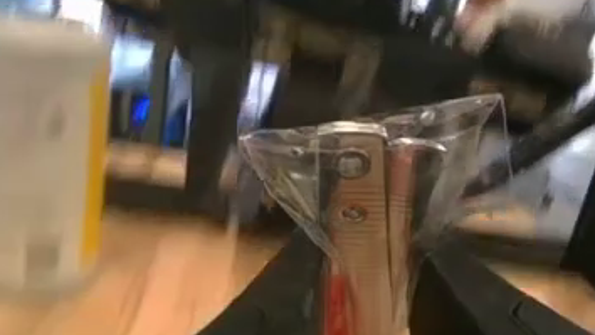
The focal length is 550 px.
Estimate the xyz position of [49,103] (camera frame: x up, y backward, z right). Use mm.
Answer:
(47, -403, -180)

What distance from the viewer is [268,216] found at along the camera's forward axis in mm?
618

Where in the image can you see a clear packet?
(360,182)

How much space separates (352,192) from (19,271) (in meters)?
0.43

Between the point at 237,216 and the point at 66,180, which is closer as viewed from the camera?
the point at 66,180

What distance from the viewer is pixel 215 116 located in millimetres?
187

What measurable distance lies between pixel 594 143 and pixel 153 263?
489 millimetres

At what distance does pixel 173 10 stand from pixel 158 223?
446 mm

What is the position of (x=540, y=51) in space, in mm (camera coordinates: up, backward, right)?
(40, -181, 83)

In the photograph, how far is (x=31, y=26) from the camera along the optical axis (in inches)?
16.07

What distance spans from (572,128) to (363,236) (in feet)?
1.90

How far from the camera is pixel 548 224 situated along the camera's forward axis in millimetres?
671

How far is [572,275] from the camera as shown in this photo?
644 millimetres

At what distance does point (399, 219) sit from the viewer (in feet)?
0.28

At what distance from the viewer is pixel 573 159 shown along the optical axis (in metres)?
0.62

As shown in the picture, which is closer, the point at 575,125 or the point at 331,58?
the point at 331,58

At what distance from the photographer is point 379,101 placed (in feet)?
0.62
